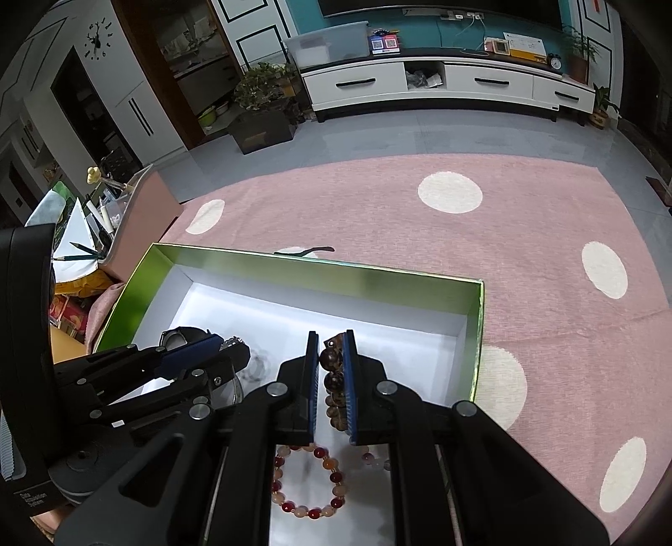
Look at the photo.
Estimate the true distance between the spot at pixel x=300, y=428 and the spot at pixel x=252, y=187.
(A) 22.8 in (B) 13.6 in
(B) 13.6 in

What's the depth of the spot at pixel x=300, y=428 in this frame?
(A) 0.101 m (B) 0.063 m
(B) 0.063 m

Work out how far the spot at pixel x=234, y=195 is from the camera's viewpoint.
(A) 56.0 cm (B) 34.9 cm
(B) 34.9 cm

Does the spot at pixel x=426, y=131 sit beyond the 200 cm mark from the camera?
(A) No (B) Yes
(A) No

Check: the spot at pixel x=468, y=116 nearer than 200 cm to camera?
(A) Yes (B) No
(A) Yes

